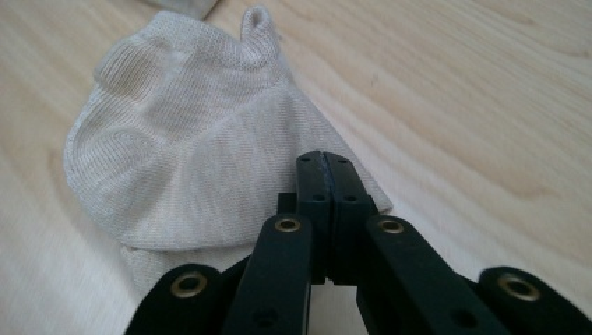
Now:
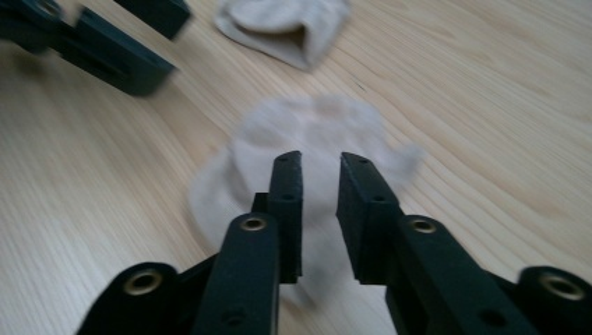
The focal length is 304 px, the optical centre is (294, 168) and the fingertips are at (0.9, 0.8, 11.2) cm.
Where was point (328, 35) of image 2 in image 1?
out of view
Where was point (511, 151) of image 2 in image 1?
[485, 111]
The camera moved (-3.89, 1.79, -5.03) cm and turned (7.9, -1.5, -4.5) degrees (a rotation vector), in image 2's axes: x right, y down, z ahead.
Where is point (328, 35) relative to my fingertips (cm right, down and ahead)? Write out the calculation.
Match in image 1: out of view, so can't triangulate
Depth ~ 21.5 cm
Right of the camera = (x - centre x) * depth / focal length = (328 - 294) * 21.5 / 304 = 2.4 cm
Down from the camera = (y - centre y) * depth / focal length = (35 - 168) * 21.5 / 304 = -9.4 cm
Offset = (right, down, depth) - fingertips = (2.4, -9.4, 21.5) - (0.9, 0.8, 11.2) = (1.5, -10.2, 10.3) cm
Between the fingers? no
